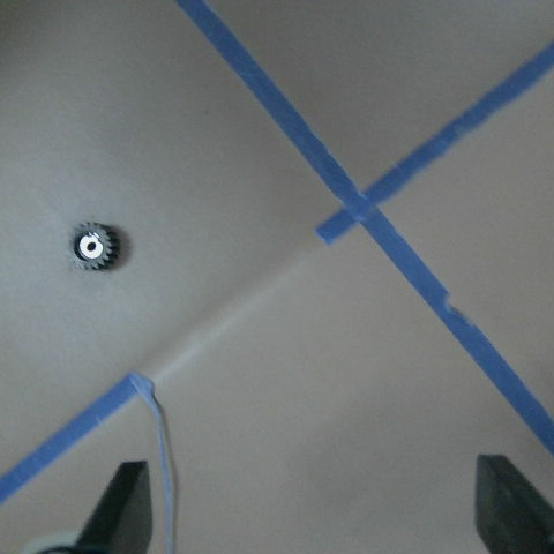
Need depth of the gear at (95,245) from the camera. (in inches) about 9.7 inches
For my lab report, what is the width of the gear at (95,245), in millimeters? about 24 millimeters
